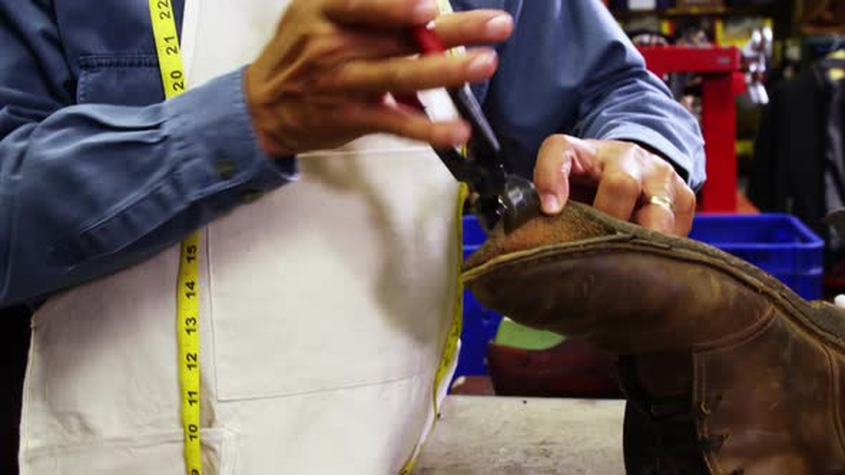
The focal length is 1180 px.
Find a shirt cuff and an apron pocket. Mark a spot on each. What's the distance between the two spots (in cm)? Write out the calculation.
Shirt cuff: at (224, 145), depth: about 76.9 cm
Apron pocket: at (334, 276), depth: about 90.1 cm
Difference in the image plane: about 10.9 cm
Depth difference = 90.1 - 76.9 = 13.2 cm
Total distance = sqrt(difference in the image plane^2 + depth difference^2) = sqrt(10.9^2 + 13.2^2) = 17.1 cm
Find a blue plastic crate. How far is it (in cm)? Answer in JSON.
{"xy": [719, 232], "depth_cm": 178.9}
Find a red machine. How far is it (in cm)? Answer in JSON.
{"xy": [712, 112], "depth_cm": 179.1}
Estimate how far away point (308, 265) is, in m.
0.894
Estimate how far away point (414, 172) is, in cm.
91.6
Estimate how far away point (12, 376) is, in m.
1.035
